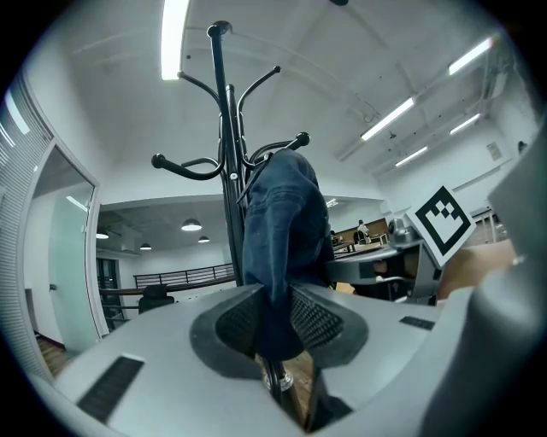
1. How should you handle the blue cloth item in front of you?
Grip it firmly enough that it doesn't slip, and move it gently so it doesn't snag on a hook or tip the stand.
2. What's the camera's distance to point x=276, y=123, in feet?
7.0 ft
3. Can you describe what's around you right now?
I'm in a bright, open office-like room with white walls, long ceiling lights and a glass door on the left. Right in front of me, a dark blue piece of fabric is between my gripper's fingers, next to a black coat stand with curved hooks. Further back there are desks, a railing and some round hanging lamps.
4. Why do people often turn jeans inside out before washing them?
It helps keep the color on the outside from fading.
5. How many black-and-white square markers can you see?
Just one.
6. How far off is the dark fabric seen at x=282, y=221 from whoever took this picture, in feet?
0.3 ft
